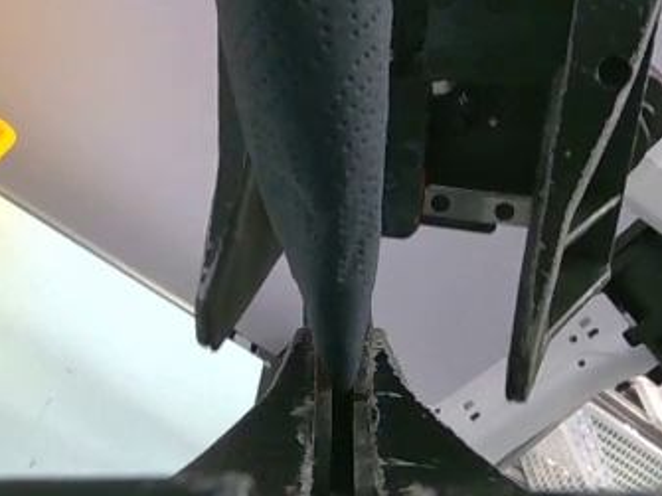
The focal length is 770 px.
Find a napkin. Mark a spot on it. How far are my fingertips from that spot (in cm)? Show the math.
Where the fingertips would meet: pixel (343, 344), depth ≈ 14.9 cm
Napkin: pixel (307, 70), depth ≈ 9.4 cm
Ahead = object depth − fingertip depth = 9.4 − 14.9 = -5.5 cm
Right of the fingertips ≈ -0.4 cm
Down from the fingertips ≈ -4.0 cm
Distance = √(ahead² + right² + down²) = √((-5.5)² + (-0.4)² + (-4.0)²) = 6.8 cm
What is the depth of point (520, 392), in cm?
17.0
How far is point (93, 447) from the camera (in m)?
0.606
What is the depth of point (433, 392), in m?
0.970
